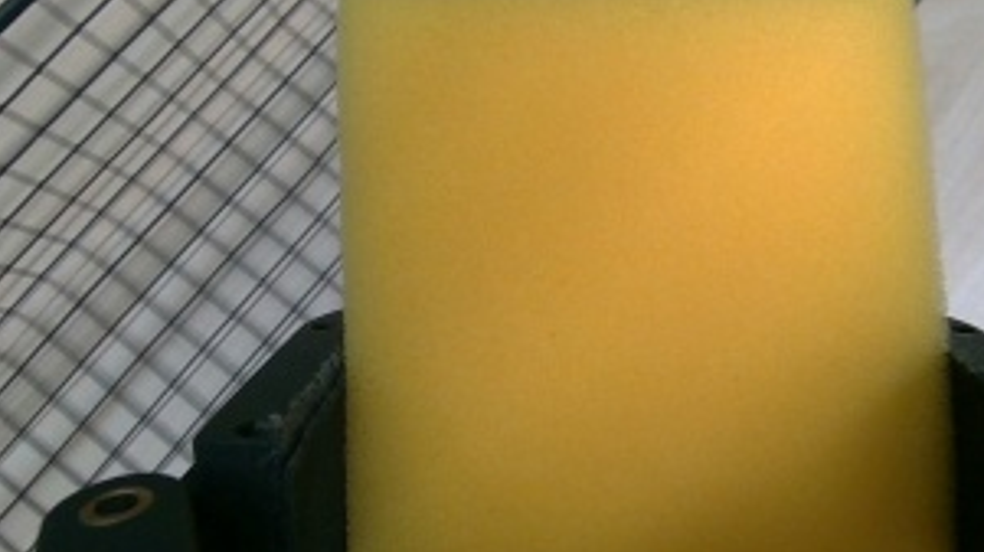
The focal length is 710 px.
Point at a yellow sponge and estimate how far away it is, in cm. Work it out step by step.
Pixel: (648, 432)
Edges: (347, 341), (938, 327)
Span in the image = sqrt((938 - 347)**2 + (341 - 327)**2) = 591 px
Physical span ~ 6.6 cm
Depth = focal length * physical span / span in the image = 710 * 6.6 / 591 = 7.9 cm
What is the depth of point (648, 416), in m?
0.077
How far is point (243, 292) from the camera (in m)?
0.215
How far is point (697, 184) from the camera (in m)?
0.078
